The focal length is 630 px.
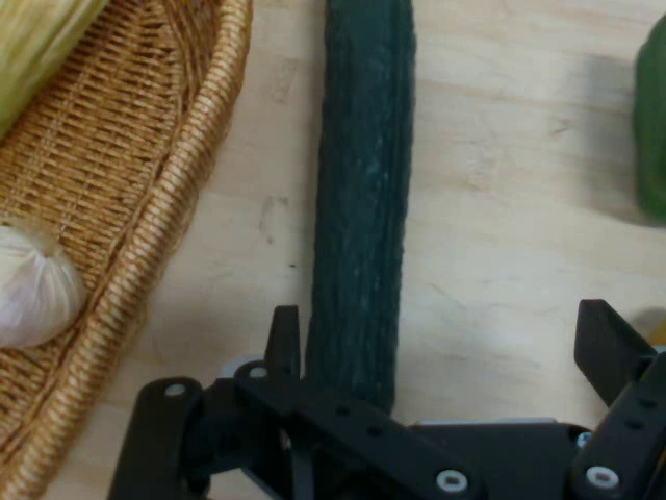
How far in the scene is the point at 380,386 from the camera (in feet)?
0.75

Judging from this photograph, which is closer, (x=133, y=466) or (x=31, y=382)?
(x=133, y=466)

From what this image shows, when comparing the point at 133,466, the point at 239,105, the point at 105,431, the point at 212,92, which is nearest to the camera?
the point at 133,466

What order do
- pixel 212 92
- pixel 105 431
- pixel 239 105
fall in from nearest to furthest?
pixel 212 92
pixel 105 431
pixel 239 105

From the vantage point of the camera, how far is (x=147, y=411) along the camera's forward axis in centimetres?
12.1

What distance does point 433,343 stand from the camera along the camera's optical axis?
255mm

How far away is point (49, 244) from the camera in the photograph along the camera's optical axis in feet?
0.78

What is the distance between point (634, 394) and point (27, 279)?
0.647ft

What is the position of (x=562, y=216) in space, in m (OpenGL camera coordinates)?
(0.096, 0.014, -0.267)

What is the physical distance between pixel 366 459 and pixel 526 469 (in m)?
0.03

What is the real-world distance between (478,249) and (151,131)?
151mm

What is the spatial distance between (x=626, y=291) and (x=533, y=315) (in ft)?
0.13

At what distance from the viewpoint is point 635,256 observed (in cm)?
26.1

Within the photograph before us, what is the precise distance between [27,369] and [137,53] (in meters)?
0.14

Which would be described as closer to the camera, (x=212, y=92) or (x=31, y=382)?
(x=212, y=92)

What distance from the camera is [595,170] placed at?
27.1 cm

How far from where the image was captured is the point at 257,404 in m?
0.12

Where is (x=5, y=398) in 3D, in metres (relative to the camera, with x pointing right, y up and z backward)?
(-0.131, -0.060, -0.254)

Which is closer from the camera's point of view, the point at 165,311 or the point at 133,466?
the point at 133,466

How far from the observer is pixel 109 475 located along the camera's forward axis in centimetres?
24.8

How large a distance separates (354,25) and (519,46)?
0.08 metres

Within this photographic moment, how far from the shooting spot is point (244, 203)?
276mm

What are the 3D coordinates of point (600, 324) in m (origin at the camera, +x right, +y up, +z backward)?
(0.069, -0.019, -0.163)
